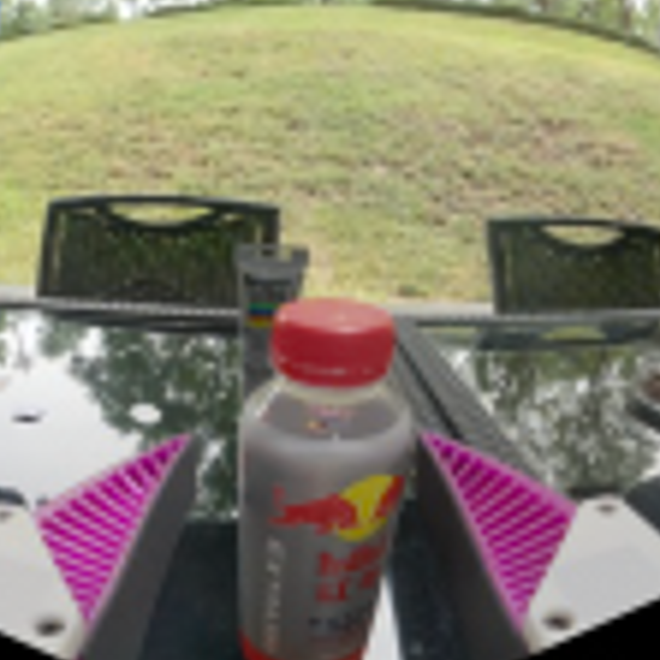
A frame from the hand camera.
Q1. Between the spot at pixel 92,86 and the spot at pixel 347,228, how far is it? Give it in centimeters. Roughly is fine. Answer in JSON.
A1. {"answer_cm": 266}

Q2. Between the spot at pixel 425,104 and the spot at pixel 395,657, how far is it? Give it in centimeters. Roughly is fine. Answer in JSON.
A2. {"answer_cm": 418}

Q3. Between the spot at pixel 454,175 and the spot at pixel 341,514, how far is it? Give it in centimeters. Roughly is fine. Answer in JSON.
A3. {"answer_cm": 355}

Q4. How far away from the viewer does the spot at pixel 341,514 sit? Give it in centimeters. Roughly is fine. Answer in JSON.
A4. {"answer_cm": 16}

Q5. Report the depth value at the spot at pixel 425,104. Give it in centimeters. Roughly is fine. Answer in JSON.
A5. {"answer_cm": 385}

Q6. From where this photo was taken, how far away is the spot at pixel 347,228? Give it in centimeters. Roughly is fine. Answer in JSON.
A6. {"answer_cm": 307}

Q7. What's nearer the camera in this picture, the spot at pixel 454,175 or the spot at pixel 442,294? Answer in JSON.
A7. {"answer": "spot at pixel 442,294"}

